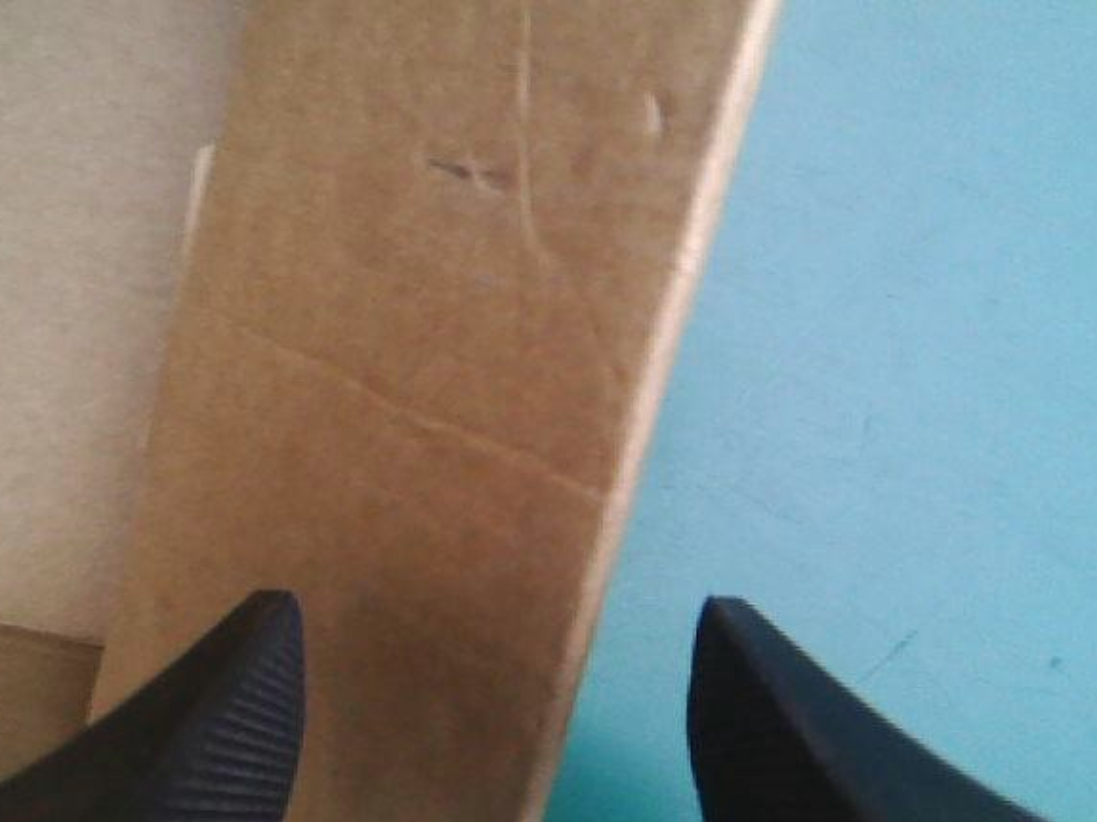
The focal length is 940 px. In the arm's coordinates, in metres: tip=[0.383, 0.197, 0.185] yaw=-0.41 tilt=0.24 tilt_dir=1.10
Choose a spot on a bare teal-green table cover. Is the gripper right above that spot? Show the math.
Bare teal-green table cover: pixel (910, 384)
Where the gripper would land: (486, 504)
Error right in the picture ≈ 0.095 m
Error up in the picture ≈ 0.029 m
Picture right, in the arm's axes = (cos(yaw), sin(yaw)) = (cos(-0.41), sin(-0.41)) = (0.917, -0.399)
Picture up, in the arm's axes = (-sin(yaw), cos(yaw)) = (0.399, 0.917)
Move = error right * picture right + error up * picture up = 0.095 * (0.917, -0.399) + 0.029 * (0.399, 0.917) = (0.099, -0.011) m
Goal = tip + move = (0.383, 0.197) + (0.099, -0.011) = (0.482, 0.186) m
Length of the move = sqrt(0.099^2 + (-0.011)^2) = 0.100 m
Lined up (within 0.02 m)? 0.100 >= 0.02, so no
